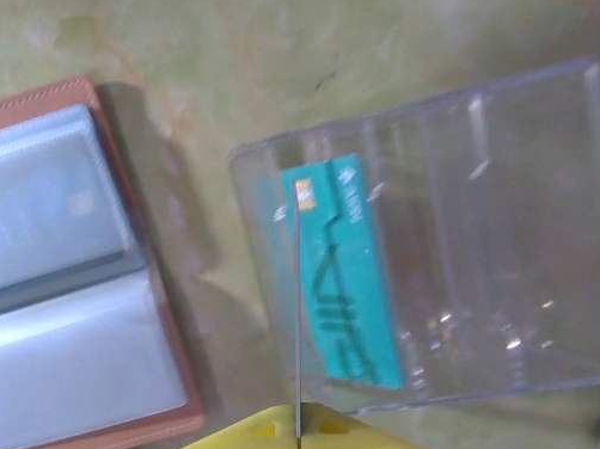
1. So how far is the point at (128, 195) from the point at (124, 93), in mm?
43 mm.
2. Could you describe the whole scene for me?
A clear plastic tray with divided sections lies on a mottled greenish surface, with a teal chip card in one of its compartments. To the left is an open wallet or card holder with a brown stitched edge and clear plastic sleeves. Yellow gripper parts poke in at the bottom of the view.
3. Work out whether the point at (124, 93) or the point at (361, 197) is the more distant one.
The point at (124, 93).
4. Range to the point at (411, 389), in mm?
215 mm.
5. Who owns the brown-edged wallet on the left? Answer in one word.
Unknown
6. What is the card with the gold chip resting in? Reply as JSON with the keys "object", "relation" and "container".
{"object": "card with gold chip", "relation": "in", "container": "clear plastic tray"}
